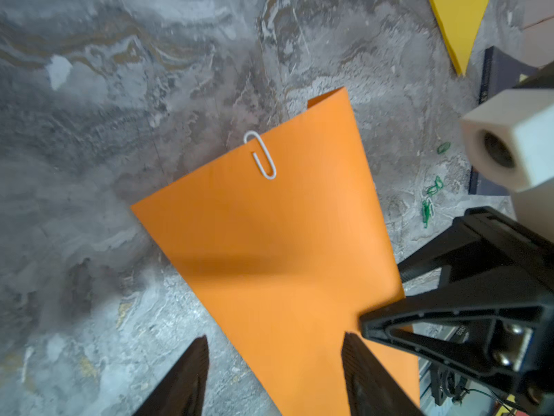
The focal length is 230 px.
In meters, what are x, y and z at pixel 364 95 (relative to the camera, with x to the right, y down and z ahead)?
(0.073, -0.087, 0.196)

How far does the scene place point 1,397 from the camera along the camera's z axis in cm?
9.4

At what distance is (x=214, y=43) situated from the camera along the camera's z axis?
0.420 ft

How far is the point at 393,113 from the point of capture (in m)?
0.219

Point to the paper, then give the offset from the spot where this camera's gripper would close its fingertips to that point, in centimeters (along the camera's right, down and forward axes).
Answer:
(275, 354), offset (0.0, 2.8, 4.1)

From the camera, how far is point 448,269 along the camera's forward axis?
0.142m

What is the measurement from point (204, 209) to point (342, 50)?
0.158 metres

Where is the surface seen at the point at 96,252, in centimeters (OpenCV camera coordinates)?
(-8.4, 2.0, 10.8)

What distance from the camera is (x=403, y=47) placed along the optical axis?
0.219 meters

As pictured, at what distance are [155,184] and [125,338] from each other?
0.244 feet

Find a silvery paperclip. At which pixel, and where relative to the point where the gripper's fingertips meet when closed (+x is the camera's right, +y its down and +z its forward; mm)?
[260, 155], offset (-7, -73, 3)

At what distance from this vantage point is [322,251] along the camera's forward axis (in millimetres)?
118

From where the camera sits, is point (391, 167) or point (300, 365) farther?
point (391, 167)

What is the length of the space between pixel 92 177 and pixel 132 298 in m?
0.058

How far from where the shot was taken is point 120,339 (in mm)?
116

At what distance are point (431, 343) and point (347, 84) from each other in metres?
0.174

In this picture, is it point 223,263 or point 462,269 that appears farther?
point 462,269

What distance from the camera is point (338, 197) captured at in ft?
0.362

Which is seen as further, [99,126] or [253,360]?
[253,360]
